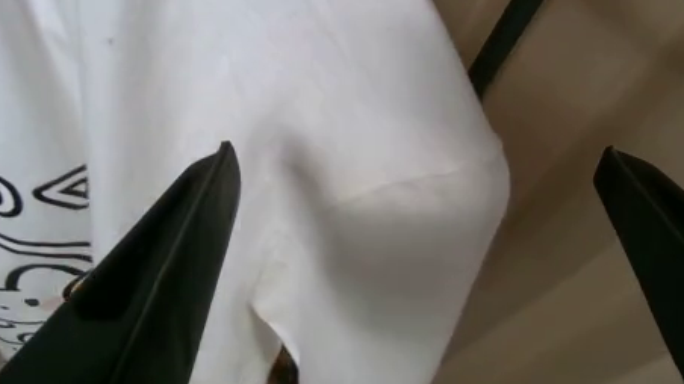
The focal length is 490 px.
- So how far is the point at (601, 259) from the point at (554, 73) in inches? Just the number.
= 9.8
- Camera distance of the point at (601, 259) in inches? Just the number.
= 23.8
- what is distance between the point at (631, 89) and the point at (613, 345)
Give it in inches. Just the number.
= 15.5
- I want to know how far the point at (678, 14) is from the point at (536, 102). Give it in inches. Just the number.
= 6.8
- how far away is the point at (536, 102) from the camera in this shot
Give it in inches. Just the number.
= 22.6
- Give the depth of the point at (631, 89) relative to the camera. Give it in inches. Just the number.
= 19.5
